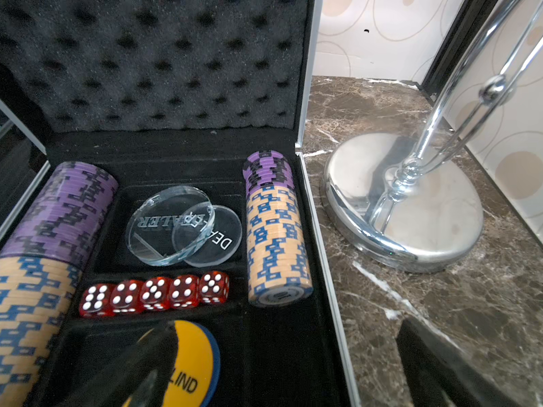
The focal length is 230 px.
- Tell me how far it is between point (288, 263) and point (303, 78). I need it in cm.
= 12.1
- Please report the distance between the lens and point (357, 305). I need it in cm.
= 16.2
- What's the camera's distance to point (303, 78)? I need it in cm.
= 16.2
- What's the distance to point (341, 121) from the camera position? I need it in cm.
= 29.4
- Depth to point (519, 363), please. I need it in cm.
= 14.1
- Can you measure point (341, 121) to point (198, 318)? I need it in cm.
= 26.3
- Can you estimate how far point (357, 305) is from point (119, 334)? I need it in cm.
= 15.4
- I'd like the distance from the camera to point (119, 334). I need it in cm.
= 14.2
